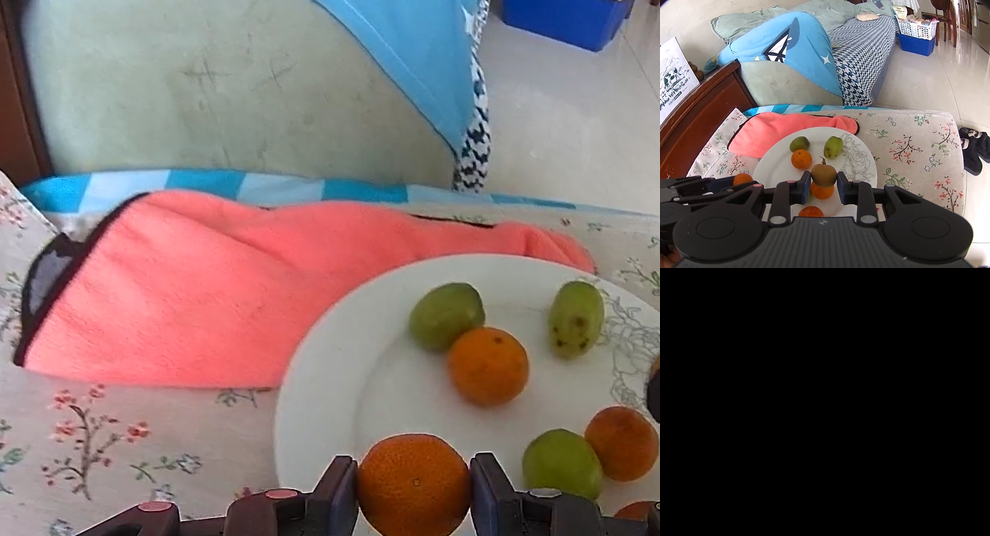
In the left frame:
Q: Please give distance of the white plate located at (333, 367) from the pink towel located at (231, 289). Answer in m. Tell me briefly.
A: Best guess: 0.061 metres.
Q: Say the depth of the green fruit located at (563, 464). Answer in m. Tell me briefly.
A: Depth: 0.189 metres.
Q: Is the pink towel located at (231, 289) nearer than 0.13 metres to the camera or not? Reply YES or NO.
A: NO
